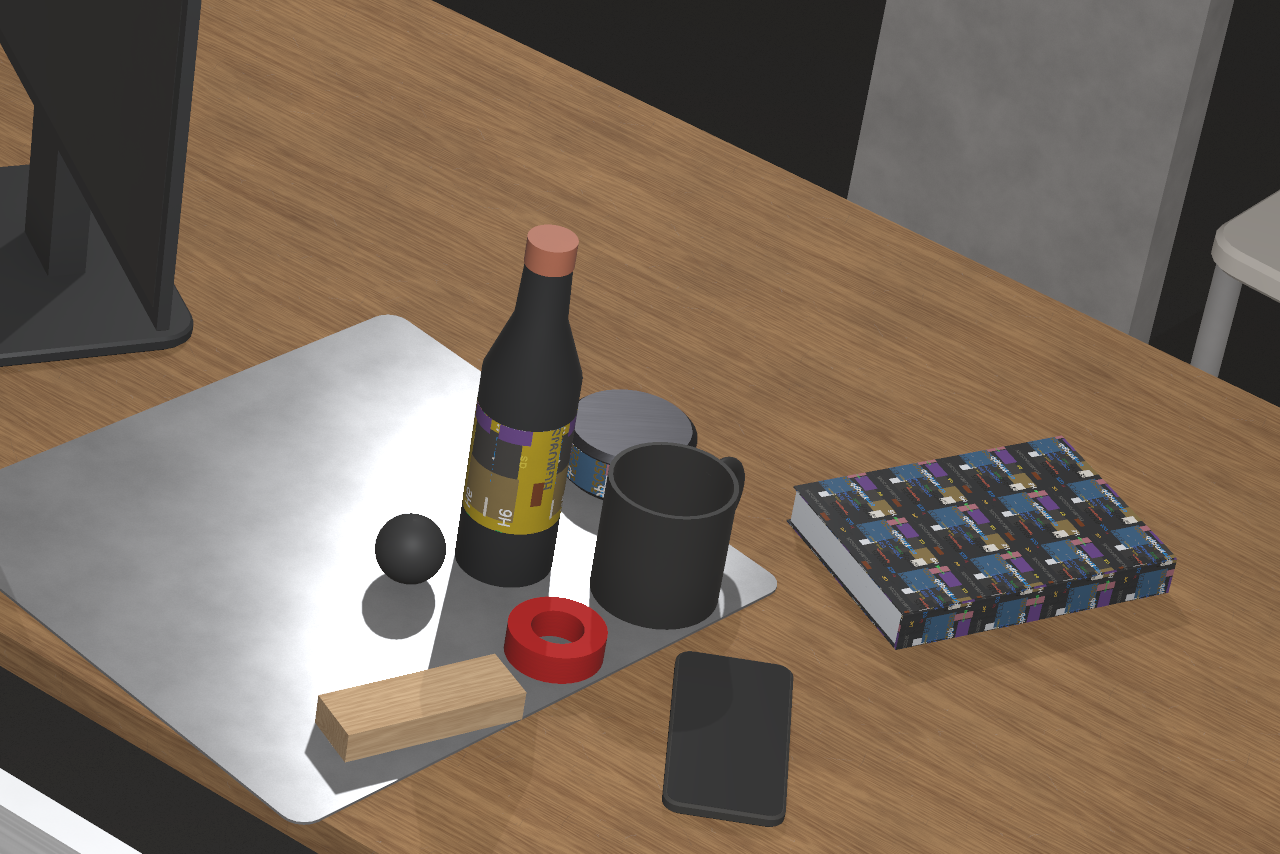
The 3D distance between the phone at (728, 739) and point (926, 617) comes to 0.6 ft.
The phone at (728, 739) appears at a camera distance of 8.2 ft.
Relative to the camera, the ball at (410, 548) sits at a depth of 8.5 ft.
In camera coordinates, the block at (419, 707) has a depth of 8.1 ft.
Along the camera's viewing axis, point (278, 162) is 9.8 ft out.
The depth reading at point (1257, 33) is 17.6 ft.
